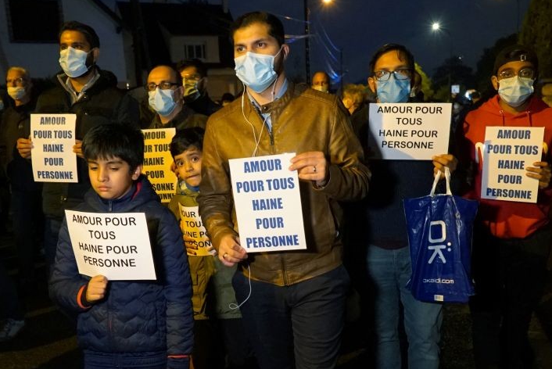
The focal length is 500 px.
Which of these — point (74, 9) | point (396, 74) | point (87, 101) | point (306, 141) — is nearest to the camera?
point (306, 141)

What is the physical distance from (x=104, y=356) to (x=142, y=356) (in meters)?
0.20

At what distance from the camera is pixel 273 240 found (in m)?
2.44

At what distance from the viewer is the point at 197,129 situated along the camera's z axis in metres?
3.71

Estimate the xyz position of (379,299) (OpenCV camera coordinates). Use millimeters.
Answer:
(658, 728, 3171)

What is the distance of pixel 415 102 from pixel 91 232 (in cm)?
216

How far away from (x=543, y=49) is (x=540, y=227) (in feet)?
32.7

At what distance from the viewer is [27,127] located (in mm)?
4638

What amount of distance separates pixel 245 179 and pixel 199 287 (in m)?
1.28

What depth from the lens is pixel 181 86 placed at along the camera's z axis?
14.5ft

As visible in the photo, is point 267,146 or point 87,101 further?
point 87,101

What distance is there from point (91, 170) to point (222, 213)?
739mm

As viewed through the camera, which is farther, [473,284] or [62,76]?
[62,76]

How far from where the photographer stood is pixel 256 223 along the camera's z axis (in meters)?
2.45

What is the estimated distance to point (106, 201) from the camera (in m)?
2.66

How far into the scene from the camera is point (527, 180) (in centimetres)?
315

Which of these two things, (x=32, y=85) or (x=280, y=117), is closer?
(x=280, y=117)

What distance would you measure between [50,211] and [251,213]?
2282 mm

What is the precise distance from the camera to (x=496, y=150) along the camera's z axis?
3.24 meters

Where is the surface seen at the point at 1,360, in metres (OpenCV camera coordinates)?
(-2.47, 1.58, 4.47)

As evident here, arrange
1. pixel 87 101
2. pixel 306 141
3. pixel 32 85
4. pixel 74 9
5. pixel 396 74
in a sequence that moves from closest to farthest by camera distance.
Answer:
pixel 306 141
pixel 396 74
pixel 87 101
pixel 32 85
pixel 74 9

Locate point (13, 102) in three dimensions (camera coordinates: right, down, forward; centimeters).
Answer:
(-334, -105, 638)

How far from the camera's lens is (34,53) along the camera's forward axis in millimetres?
28148
